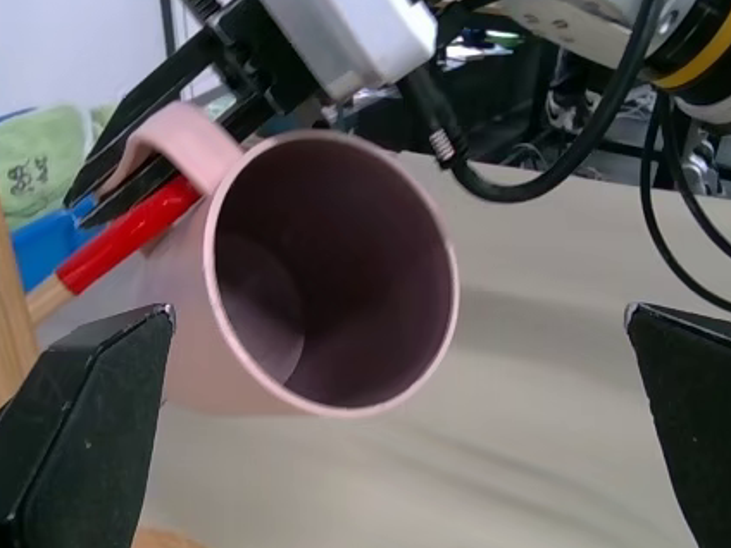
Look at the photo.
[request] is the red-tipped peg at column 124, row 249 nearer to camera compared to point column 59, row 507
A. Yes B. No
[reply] B
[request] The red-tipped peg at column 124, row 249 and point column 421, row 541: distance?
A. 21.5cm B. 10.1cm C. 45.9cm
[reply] A
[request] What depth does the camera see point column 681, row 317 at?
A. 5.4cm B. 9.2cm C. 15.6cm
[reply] B
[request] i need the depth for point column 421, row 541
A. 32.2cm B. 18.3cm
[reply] A
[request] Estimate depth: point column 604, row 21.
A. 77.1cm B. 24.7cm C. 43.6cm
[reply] B
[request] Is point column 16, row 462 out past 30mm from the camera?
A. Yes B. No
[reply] A
